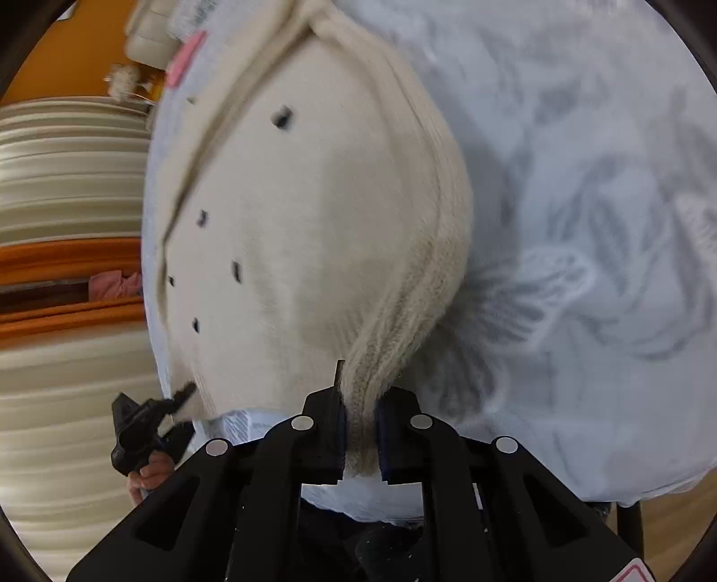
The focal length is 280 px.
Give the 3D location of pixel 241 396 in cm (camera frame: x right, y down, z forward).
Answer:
(-11.3, 9.0, 23.6)

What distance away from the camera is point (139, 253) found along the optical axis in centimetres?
114.1

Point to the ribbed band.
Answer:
[403,313]

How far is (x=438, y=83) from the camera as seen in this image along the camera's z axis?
0.10m

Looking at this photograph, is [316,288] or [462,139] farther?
[316,288]

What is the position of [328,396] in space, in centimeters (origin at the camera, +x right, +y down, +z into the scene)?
(-1.2, 3.5, 9.7)

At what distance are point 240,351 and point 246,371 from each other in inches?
0.71

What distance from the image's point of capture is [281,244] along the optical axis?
0.17 m

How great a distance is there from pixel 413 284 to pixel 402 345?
0.072 feet

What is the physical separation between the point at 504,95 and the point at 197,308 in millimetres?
343

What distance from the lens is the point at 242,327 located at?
21.8 cm

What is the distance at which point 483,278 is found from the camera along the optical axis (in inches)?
4.14

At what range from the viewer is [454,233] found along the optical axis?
88mm

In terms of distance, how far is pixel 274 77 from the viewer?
17.2cm

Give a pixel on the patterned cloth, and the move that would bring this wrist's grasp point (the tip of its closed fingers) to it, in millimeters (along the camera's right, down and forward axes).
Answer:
(582, 223), offset (82, -65, -53)

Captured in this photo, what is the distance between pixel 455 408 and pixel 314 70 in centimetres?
22.7

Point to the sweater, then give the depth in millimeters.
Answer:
[291,223], 166 millimeters

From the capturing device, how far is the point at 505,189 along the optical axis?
9.4 cm

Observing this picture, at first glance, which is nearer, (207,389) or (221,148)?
(221,148)

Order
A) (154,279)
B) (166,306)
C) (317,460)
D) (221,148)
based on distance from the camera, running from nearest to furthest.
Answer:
(317,460) < (221,148) < (166,306) < (154,279)
